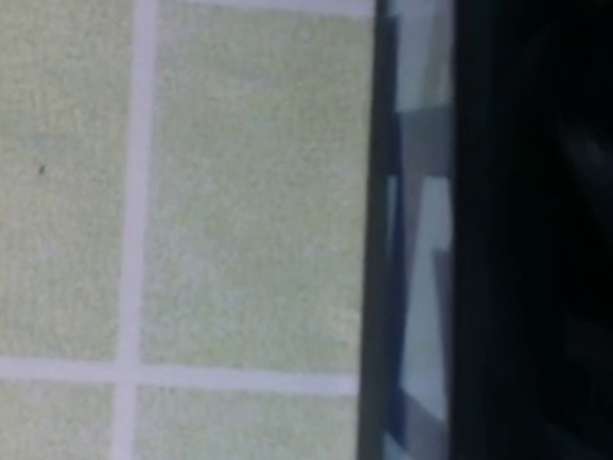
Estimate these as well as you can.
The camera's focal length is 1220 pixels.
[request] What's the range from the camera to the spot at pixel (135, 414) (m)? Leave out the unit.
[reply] 0.155
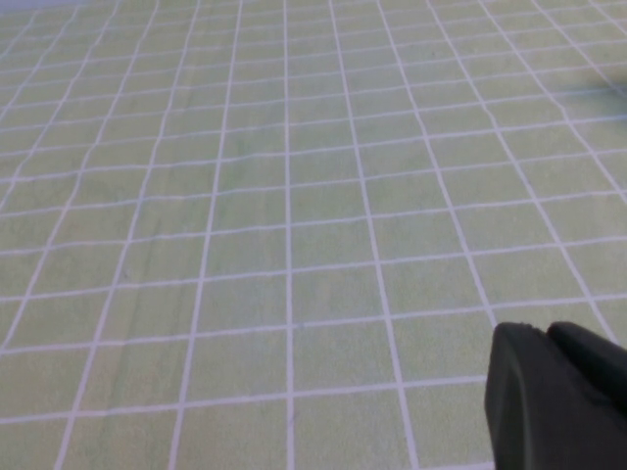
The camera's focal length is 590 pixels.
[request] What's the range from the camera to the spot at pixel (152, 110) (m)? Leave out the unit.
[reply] 0.468
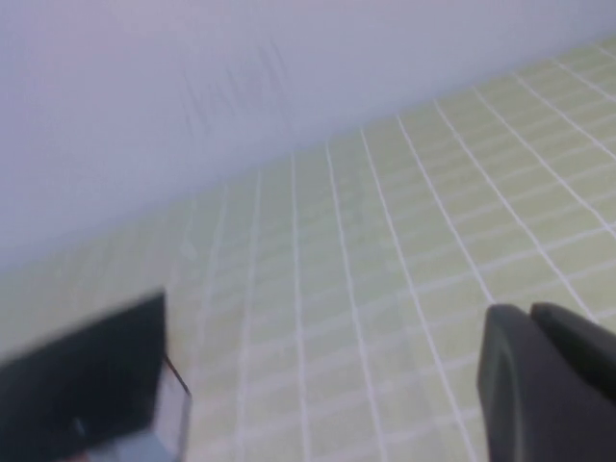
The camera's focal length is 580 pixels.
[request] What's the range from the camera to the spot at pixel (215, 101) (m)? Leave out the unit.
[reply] 0.746
